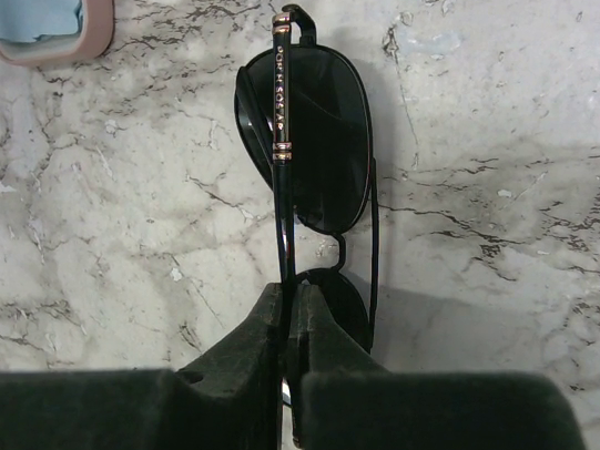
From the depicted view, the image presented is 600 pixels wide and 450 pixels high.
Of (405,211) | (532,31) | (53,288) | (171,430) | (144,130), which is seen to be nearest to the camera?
(171,430)

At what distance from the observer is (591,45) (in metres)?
0.113

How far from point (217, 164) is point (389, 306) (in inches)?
3.43

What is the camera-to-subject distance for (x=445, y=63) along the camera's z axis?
13.1 cm

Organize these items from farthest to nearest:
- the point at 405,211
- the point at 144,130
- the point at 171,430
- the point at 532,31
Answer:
the point at 144,130 > the point at 405,211 > the point at 532,31 > the point at 171,430

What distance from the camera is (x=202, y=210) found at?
18.5cm

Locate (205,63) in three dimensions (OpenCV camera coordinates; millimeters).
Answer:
(-36, -62, 172)

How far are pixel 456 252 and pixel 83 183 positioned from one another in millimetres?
178

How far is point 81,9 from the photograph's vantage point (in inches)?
7.24

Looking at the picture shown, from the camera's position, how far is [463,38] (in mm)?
127

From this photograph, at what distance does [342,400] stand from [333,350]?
56mm

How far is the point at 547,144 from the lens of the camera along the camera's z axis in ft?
0.399

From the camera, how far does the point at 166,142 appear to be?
0.616 feet

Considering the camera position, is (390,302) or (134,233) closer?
(390,302)

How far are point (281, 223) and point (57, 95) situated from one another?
0.499 ft

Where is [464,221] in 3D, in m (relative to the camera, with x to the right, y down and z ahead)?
(0.052, -0.001, 0.136)

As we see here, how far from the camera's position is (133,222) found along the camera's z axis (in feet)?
0.677

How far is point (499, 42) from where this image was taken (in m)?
0.123

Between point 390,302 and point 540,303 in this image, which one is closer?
point 540,303

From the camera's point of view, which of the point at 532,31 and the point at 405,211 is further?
the point at 405,211

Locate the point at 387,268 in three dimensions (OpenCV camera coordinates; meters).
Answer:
(0.031, 0.015, 0.151)

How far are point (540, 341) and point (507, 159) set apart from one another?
57 mm

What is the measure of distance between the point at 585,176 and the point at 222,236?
130 mm
